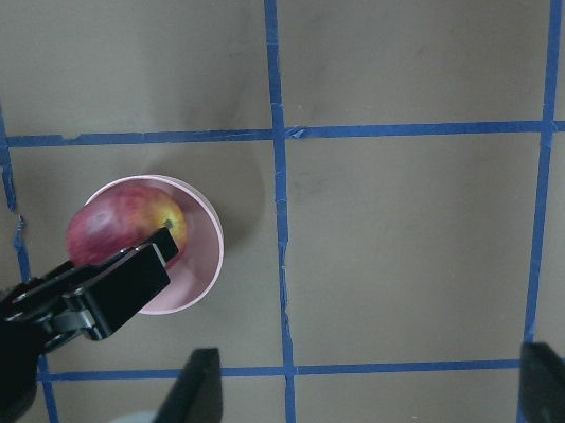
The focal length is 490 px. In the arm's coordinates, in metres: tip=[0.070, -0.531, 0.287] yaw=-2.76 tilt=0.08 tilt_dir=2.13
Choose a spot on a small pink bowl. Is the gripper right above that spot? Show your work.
Small pink bowl: pixel (195, 270)
Where the gripper would land: (341, 186)
Gap right in the picture ≈ -0.126 m
Gap up in the picture ≈ -0.062 m
Picture right, in the arm's axes = (cos(yaw), sin(yaw)) = (cos(-2.76), sin(-2.76)) = (-0.928, -0.372)
Picture up, in the arm's axes = (-sin(yaw), cos(yaw)) = (0.372, -0.928)
Move = gap right × picture right + gap up × picture up = -0.126 × (-0.928, -0.372) + (-0.062) × (0.372, -0.928) = (0.094, 0.104) m
Target = tip + move = (0.070, -0.531) + (0.094, 0.104) = (0.164, -0.427) m
Length of the move = √(0.094² + 0.104²) = 0.140 m
Lined up (within 0.02 m)? 0.140 ≥ 0.02, so no
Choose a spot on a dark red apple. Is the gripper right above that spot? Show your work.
Dark red apple: pixel (129, 210)
Where the gripper would land: (341, 186)
Gap right in the picture ≈ -0.157 m
Gap up in the picture ≈ 0.004 m
Picture right, in the arm's axes = (cos(yaw), sin(yaw)) = (cos(-2.76), sin(-2.76)) = (-0.928, -0.372)
Picture up, in the arm's axes = (-sin(yaw), cos(yaw)) = (0.372, -0.928)
Move = gap right × picture right + gap up × picture up = -0.157 × (-0.928, -0.372) + 0.004 × (0.372, -0.928) = (0.147, 0.055) m
Target = tip + move = (0.070, -0.531) + (0.147, 0.055) = (0.217, -0.476) m
Length of the move = √(0.147² + 0.055²) = 0.157 m
Lined up (within 0.02 m)? 0.157 ≥ 0.02, so no
